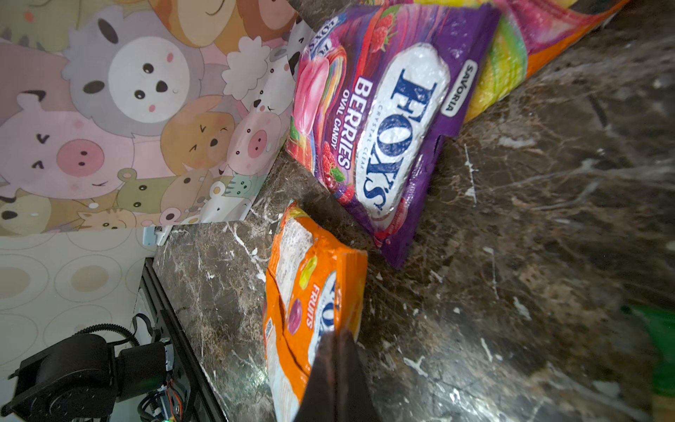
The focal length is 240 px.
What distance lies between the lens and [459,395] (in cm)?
12.8

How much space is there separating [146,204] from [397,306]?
0.21 m

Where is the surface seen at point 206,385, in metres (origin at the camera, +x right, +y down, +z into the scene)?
(-0.170, 0.216, 0.307)

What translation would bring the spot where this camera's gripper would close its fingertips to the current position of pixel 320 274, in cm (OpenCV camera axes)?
(-0.8, -1.8, 3.2)

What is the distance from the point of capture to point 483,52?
110 millimetres

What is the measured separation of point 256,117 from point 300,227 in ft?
0.38

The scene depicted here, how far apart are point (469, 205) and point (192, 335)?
413 mm

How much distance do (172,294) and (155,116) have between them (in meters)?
0.40

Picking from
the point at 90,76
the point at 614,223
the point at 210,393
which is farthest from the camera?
the point at 210,393

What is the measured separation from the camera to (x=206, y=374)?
12.36 inches

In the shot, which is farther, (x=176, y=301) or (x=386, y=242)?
(x=176, y=301)

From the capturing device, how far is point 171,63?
0.461 ft

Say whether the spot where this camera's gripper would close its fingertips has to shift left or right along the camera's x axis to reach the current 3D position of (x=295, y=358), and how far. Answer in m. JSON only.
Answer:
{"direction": "left", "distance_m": 0.023}

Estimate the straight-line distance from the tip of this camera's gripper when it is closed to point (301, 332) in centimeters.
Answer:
4.5

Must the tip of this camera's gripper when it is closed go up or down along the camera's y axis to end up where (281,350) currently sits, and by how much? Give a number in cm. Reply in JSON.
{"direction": "down", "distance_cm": 3.5}

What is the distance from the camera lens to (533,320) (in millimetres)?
113

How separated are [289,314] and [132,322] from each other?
64.8 cm

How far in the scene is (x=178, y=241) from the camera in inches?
17.81

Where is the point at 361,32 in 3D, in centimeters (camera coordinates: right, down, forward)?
(1.4, -9.7, 13.9)

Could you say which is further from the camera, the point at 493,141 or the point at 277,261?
the point at 277,261

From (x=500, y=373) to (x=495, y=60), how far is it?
146 millimetres

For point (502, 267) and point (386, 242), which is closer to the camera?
point (502, 267)

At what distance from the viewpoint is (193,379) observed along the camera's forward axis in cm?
32.2

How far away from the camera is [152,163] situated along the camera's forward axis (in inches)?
6.81

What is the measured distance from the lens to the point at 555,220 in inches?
4.44

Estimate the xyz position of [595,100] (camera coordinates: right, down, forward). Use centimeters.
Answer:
(12.0, -4.7, 11.0)

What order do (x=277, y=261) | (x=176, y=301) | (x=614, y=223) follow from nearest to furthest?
(x=614, y=223)
(x=277, y=261)
(x=176, y=301)
